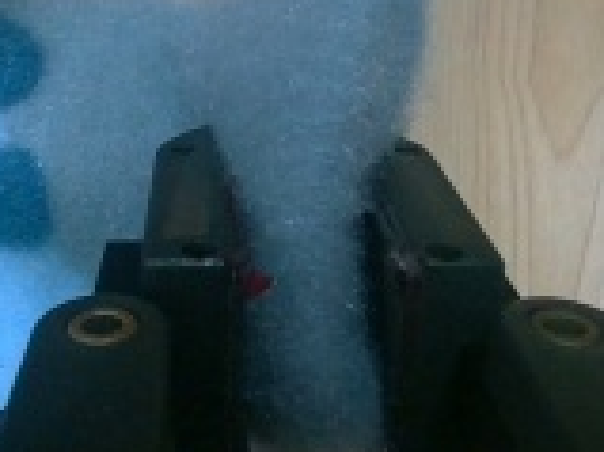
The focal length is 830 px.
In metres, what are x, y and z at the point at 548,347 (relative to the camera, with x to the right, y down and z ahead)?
(0.020, 0.010, 0.071)

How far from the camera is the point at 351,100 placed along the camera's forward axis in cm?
8.5

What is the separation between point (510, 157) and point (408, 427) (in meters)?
0.170

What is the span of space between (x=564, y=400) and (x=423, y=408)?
16 millimetres

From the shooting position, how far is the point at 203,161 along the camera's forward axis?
0.087m

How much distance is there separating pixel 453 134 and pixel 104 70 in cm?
16.3

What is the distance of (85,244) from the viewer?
9.5 cm

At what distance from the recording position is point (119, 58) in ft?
0.309

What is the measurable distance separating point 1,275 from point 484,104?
0.572 feet

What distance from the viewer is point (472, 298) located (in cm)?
7.5

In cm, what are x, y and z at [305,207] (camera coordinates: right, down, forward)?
(0.0, -0.2, 8.2)

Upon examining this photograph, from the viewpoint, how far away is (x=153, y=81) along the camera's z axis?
0.094 metres

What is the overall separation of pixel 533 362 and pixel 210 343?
26 millimetres

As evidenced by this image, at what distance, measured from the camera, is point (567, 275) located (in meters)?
0.229

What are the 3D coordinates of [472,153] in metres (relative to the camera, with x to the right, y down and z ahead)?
(0.048, -0.021, 0.240)

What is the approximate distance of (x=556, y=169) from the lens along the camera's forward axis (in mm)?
235

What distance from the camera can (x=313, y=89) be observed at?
0.085m

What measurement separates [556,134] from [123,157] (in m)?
0.169
